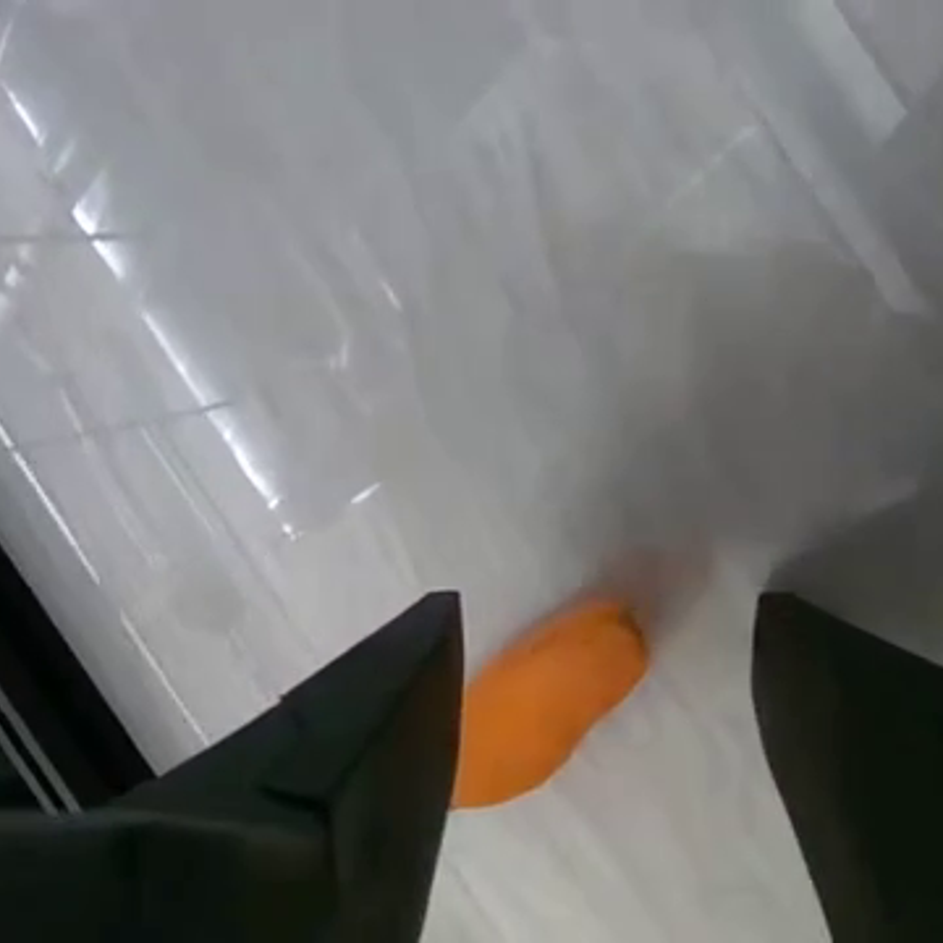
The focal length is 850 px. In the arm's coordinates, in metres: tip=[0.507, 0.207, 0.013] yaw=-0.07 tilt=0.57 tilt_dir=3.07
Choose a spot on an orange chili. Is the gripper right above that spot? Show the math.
Orange chili: pixel (540, 705)
Going straight down, the gripper lands at: (635, 618)
Error right in the picture ≈ -0.009 m
Error up in the picture ≈ -0.012 m
Picture right, in the arm's axes = (cos(yaw), sin(yaw)) = (cos(-0.07), sin(-0.07)) = (0.998, -0.070)
Picture up, in the arm's axes = (-sin(yaw), cos(yaw)) = (0.070, 0.998)
Move = error right × picture right + error up × picture up = -0.009 × (0.998, -0.070) + (-0.012) × (0.070, 0.998) = (-0.010, -0.011) m
Target = tip + move = (0.507, 0.207) + (-0.010, -0.011) = (0.497, 0.196) m
Length of the move = √((-0.010)² + (-0.011)²) = 0.015 m
Lined up (within 0.02 m)? 0.015 < 0.02, so yes
